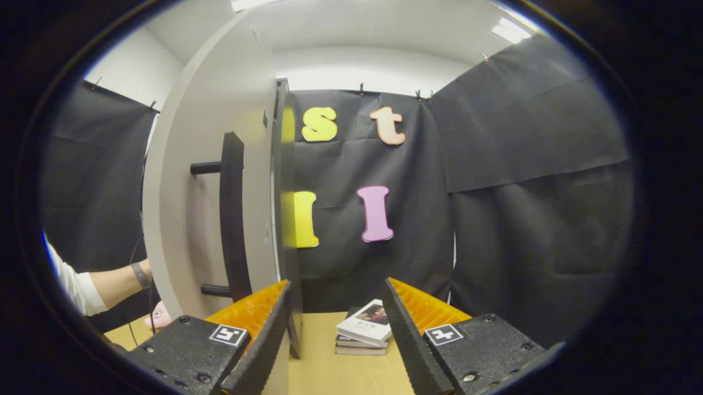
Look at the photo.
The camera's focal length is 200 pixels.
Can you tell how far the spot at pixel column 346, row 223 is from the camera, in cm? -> 92.8 cm from the camera.
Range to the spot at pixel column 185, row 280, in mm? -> The camera is 84 mm from the spot at pixel column 185, row 280.
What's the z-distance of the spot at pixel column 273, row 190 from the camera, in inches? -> Looks like 16.3 in.
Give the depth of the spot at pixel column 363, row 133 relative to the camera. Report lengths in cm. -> I'd say 101.5 cm.
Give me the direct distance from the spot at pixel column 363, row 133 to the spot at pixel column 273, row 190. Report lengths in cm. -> That's roughly 74.6 cm.
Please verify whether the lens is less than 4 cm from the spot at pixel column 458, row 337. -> Nope.
